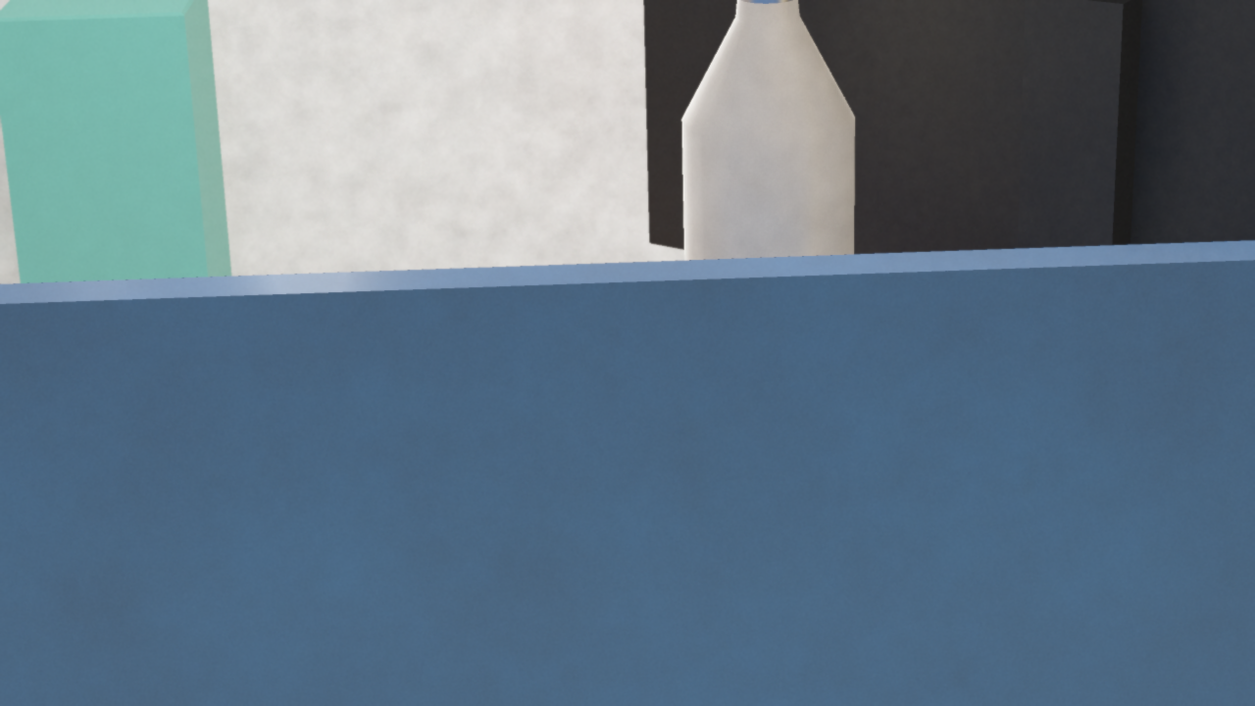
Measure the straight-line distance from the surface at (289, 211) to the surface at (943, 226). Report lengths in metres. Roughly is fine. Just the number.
2.6

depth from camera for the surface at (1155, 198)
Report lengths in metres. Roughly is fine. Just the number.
1.3

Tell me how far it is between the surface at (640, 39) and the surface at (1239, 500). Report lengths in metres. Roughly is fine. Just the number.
3.1

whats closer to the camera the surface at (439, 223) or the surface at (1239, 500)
surface at (1239, 500)

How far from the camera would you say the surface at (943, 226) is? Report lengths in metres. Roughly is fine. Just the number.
1.4

